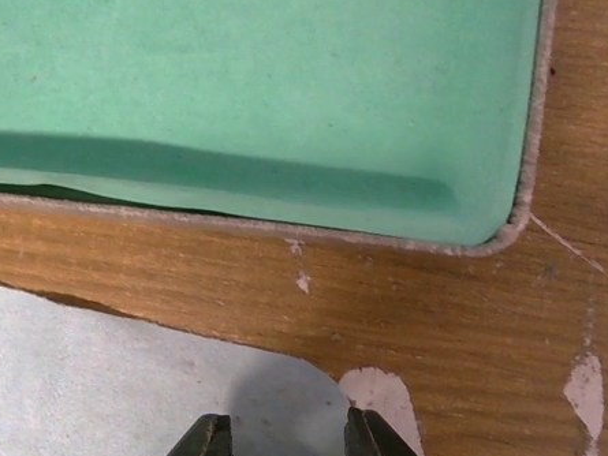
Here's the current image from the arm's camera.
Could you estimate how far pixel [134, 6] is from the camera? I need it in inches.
4.0 in
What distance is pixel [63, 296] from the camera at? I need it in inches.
4.0 in
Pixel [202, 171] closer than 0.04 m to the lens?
nope
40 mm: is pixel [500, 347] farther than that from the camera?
yep
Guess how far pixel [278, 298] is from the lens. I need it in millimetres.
98 mm
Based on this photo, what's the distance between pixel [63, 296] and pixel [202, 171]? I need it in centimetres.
3.8 cm
